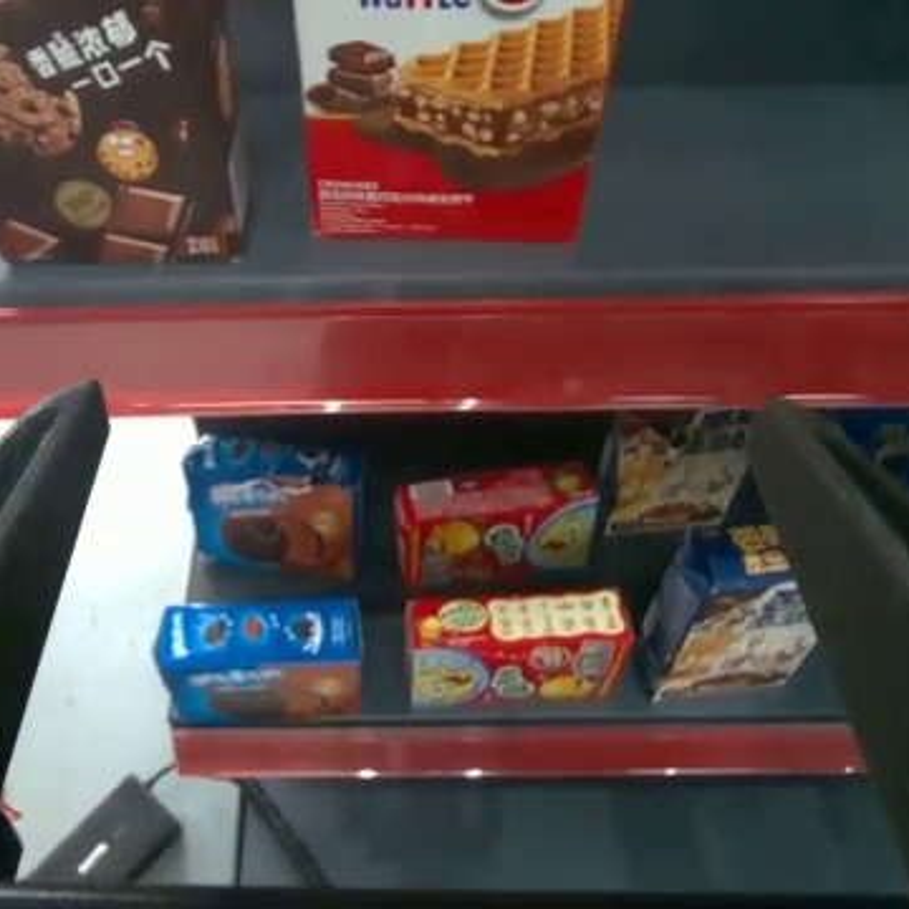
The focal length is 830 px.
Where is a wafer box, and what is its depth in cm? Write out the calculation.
Pixel: (453, 89)
Endpoints: (306, 121), (599, 121)
Size in pixels = 599 - 306 = 293 px
Physical size: about 9.2 cm
Distance from the camera = focal length * physical size / size in pixels = 830 * 9.2 / 293 = 26.1 cm
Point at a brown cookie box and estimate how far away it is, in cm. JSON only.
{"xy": [84, 92], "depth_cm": 24.4}
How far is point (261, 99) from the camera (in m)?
0.351
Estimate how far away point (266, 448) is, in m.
0.623
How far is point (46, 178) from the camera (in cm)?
26.7
